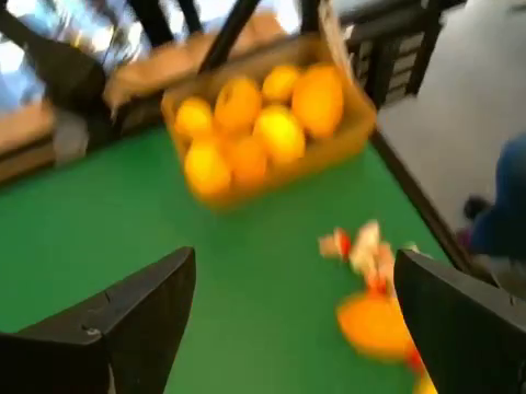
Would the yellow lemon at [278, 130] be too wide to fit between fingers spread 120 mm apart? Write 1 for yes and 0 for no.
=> 0
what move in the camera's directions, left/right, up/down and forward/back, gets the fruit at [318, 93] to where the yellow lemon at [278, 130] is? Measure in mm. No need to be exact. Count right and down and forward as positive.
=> (-53, +54, -22)
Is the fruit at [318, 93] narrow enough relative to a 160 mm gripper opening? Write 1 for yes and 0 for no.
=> 1
